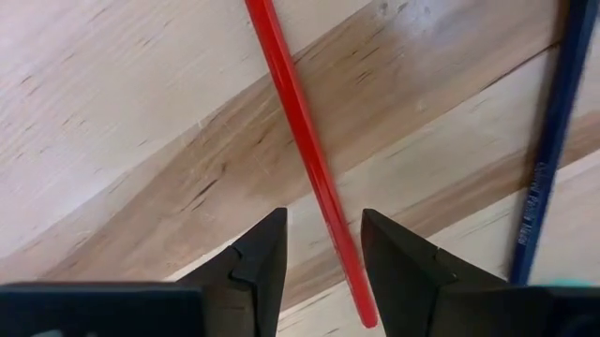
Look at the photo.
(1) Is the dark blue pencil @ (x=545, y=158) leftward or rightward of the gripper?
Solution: right
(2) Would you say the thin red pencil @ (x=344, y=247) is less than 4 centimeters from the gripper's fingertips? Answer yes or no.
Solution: yes
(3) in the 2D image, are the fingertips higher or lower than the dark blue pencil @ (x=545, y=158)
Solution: lower
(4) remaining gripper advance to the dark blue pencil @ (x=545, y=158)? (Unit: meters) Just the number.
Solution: 0.006
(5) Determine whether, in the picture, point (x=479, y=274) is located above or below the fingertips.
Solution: below
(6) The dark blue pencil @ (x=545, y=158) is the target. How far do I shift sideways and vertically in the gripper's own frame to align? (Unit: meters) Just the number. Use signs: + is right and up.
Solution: (0.077, 0.023)
